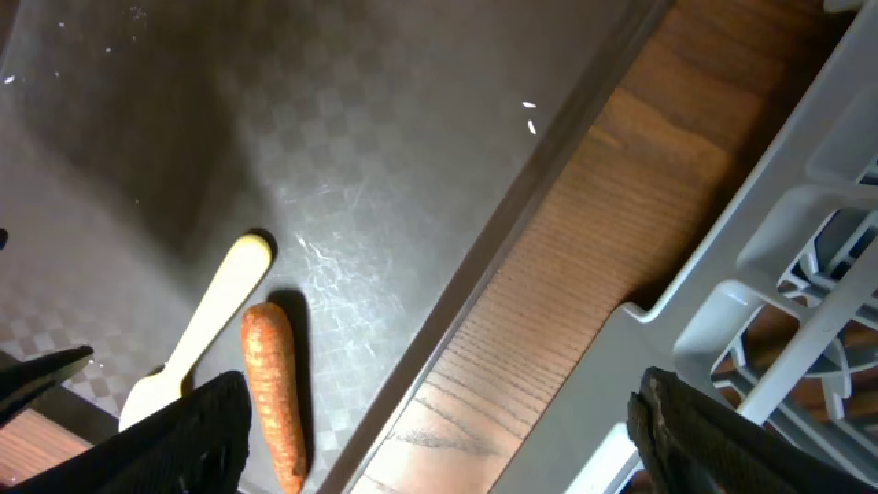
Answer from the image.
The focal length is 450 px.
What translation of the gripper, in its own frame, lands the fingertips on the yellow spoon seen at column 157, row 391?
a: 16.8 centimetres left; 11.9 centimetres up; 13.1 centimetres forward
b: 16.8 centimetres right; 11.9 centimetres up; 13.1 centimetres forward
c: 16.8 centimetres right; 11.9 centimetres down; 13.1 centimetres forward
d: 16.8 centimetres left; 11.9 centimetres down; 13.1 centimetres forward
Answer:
d: 16.8 centimetres left; 11.9 centimetres down; 13.1 centimetres forward
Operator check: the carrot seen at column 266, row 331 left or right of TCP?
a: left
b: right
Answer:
a: left
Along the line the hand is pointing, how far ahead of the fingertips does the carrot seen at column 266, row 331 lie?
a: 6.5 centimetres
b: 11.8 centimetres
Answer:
b: 11.8 centimetres
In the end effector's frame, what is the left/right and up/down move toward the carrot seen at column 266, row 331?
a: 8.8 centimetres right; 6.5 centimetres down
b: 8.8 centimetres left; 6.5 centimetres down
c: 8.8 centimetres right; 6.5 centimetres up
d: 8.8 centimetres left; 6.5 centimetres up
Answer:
b: 8.8 centimetres left; 6.5 centimetres down
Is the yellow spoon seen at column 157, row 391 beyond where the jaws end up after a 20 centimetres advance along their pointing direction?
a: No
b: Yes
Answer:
a: No
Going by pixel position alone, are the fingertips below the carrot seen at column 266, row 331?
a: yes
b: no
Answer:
a: yes
